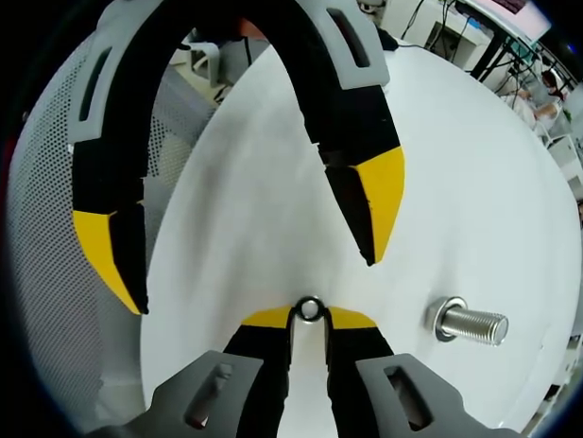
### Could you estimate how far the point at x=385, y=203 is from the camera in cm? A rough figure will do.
7 centimeters.

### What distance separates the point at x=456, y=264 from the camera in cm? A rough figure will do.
12 centimeters.

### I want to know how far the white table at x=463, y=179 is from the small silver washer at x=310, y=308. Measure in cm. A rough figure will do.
18 centimeters.

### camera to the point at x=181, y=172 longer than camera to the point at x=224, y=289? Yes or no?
Yes.

